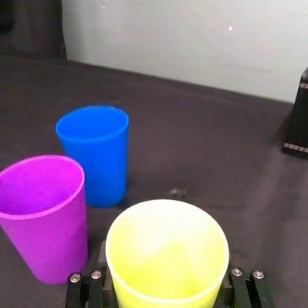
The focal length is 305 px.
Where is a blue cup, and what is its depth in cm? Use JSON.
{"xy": [93, 152], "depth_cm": 24.8}
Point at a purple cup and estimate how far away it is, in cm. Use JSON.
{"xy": [42, 214], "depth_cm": 17.6}
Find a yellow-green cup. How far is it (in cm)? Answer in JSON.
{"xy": [167, 256], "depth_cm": 17.9}
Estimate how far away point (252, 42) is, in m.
0.710
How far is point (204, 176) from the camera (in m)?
0.331
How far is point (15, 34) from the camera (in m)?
0.895
